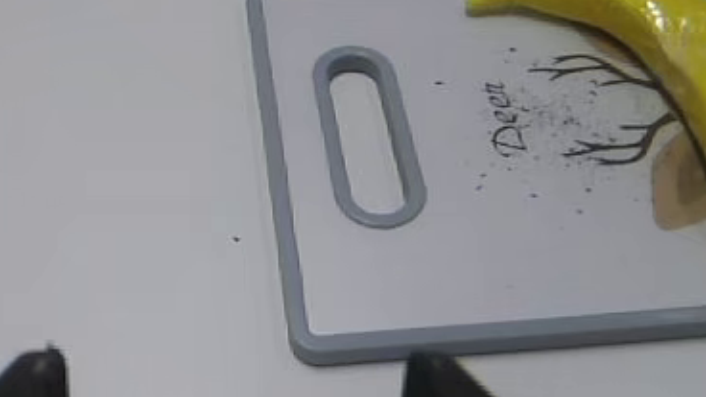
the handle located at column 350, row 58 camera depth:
469 millimetres
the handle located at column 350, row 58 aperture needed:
39 millimetres
